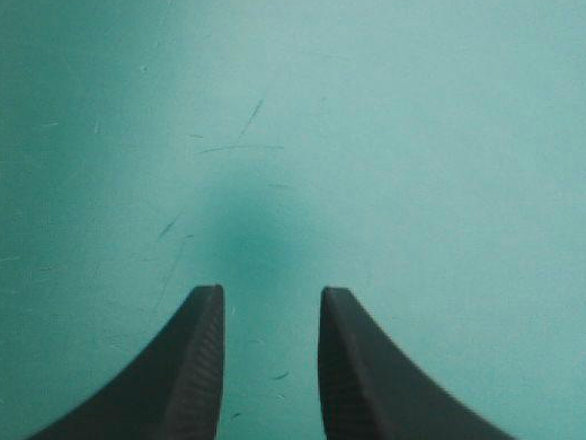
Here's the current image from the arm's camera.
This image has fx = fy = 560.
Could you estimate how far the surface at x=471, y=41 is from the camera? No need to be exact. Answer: 32 centimeters
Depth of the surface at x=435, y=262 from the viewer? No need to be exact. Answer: 32 centimeters
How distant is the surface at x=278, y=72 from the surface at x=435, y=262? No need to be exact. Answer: 14 centimeters
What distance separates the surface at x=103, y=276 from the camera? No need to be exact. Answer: 30 centimeters
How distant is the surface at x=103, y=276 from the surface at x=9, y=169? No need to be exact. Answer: 8 centimeters
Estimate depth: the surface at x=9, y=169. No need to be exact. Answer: 30 centimeters
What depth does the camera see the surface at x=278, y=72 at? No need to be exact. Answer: 31 centimeters
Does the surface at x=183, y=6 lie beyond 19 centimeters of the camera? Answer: Yes
